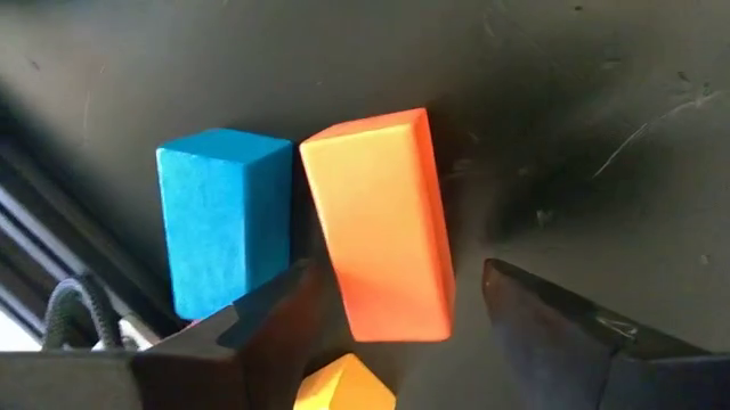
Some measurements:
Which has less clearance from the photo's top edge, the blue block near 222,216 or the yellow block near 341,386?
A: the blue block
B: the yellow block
A
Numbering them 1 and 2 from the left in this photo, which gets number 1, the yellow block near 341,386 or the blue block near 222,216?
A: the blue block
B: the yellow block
A
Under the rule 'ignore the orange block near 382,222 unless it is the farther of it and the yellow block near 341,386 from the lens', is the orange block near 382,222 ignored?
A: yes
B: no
A
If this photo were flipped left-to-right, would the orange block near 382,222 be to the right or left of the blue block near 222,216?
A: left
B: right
A
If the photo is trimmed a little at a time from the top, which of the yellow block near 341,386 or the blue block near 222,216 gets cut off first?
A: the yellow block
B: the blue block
B
